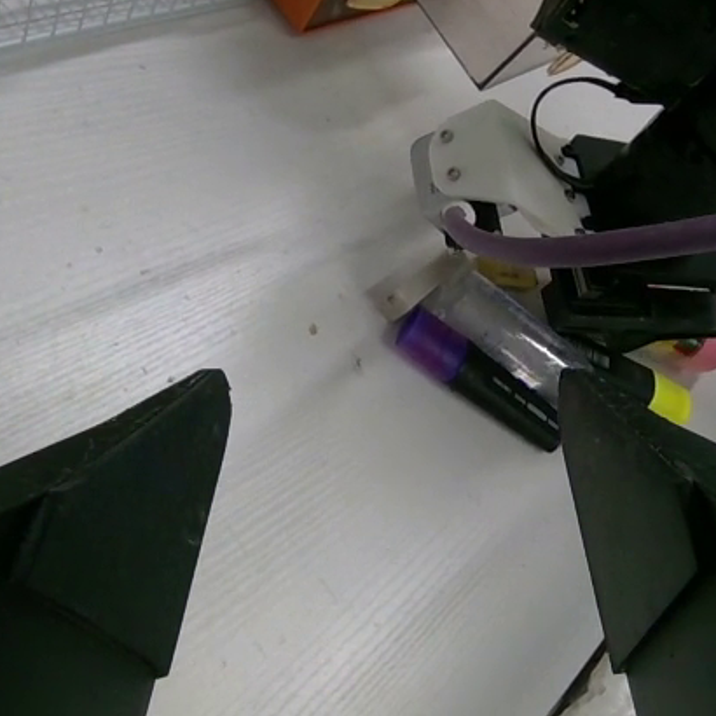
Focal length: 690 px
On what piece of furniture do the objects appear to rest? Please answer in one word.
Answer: Table
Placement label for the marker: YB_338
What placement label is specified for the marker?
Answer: The specified placement label for the marker is YB_338.
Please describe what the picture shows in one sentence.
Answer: Two dark gripper jaws extend over a pale, wood-grained surface, with markers, a clear cylindrical object and a black and white mechanical device with a purple tube to the right.
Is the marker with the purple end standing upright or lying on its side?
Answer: The marker with the purple end is lying on its side.
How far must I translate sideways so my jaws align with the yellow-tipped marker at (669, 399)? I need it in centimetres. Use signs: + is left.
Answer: -16.1
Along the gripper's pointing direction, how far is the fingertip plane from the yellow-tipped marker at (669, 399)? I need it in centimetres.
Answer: 13.6
